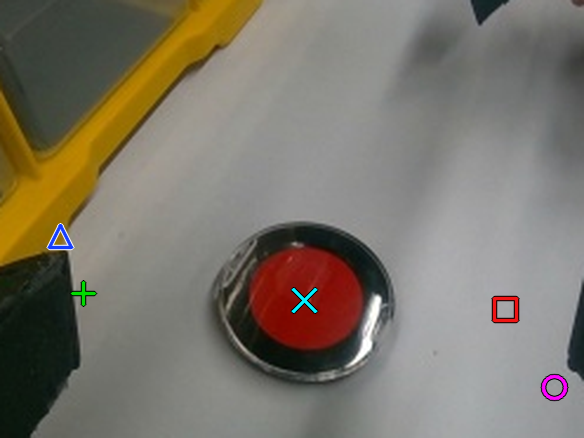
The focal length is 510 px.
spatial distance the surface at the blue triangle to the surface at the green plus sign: 2.5cm
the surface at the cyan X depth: 17.7cm
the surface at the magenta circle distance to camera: 17.3cm
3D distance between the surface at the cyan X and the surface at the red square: 7.6cm
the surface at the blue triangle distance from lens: 19.0cm
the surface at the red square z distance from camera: 19.0cm
